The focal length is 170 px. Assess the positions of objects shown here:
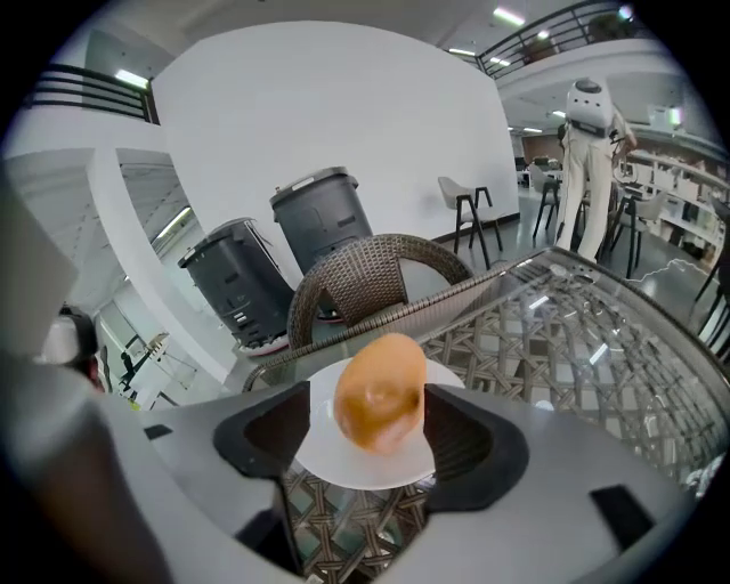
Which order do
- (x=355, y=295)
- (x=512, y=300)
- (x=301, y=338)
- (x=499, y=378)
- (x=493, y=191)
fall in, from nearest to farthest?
(x=499, y=378) → (x=512, y=300) → (x=301, y=338) → (x=355, y=295) → (x=493, y=191)

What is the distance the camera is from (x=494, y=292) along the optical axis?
0.224m

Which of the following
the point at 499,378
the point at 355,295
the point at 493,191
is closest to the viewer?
the point at 499,378

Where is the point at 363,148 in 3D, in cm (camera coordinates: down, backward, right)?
(-139.3, -133.3, -1.3)

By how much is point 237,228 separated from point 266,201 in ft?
2.025

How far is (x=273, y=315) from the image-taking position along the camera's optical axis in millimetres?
1201

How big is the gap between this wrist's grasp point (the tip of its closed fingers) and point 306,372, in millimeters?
148

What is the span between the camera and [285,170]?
129.7 centimetres

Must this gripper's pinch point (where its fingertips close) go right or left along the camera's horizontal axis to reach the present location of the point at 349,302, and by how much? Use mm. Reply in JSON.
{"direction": "left", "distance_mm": 46}

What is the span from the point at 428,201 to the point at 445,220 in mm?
339

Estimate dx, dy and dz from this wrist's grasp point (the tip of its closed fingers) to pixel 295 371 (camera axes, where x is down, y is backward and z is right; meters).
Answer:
(0.055, -0.121, -0.092)

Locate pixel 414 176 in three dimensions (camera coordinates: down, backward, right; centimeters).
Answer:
(-125.5, -154.8, 52.1)

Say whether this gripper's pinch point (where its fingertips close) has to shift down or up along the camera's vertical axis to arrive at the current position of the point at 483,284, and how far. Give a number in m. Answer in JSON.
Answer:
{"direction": "up", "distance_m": 0.071}

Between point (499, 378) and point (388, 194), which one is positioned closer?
point (499, 378)

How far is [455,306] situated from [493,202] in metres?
2.570

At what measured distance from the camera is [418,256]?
1.797 ft

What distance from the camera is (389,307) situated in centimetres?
64.3

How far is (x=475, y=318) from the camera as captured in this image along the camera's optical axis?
0.208 m

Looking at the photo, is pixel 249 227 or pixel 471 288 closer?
pixel 471 288

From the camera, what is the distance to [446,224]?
1887mm

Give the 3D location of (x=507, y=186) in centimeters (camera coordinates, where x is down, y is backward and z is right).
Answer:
(-149.4, -170.4, 193.1)

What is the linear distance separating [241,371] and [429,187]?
2.744m

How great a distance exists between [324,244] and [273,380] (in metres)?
0.950

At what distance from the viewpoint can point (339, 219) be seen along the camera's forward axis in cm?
98.7

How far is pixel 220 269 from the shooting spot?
3.109 ft

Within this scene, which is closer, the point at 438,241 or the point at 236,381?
the point at 236,381

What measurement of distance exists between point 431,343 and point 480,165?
8.190ft
